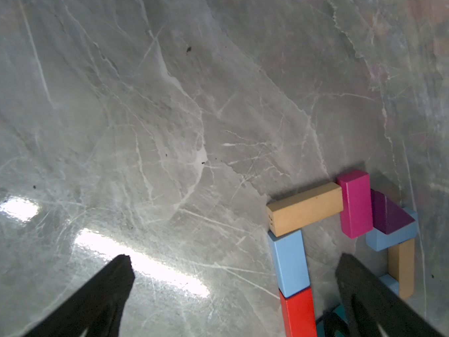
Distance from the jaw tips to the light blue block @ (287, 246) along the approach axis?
80 mm
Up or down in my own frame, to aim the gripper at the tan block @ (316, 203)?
down
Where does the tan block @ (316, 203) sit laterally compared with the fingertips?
71 mm to the right
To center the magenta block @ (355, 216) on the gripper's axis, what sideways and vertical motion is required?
117 mm to the right / 79 mm down
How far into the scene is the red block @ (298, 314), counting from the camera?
225 mm
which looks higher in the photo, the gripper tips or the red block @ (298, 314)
the gripper tips
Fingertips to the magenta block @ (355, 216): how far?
177 mm
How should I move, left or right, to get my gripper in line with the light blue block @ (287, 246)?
right
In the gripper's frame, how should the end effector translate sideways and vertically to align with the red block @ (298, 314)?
58 mm to the right / 161 mm down
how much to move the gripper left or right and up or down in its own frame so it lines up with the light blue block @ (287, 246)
43 mm to the right / 88 mm down
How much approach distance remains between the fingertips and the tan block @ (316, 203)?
99 mm
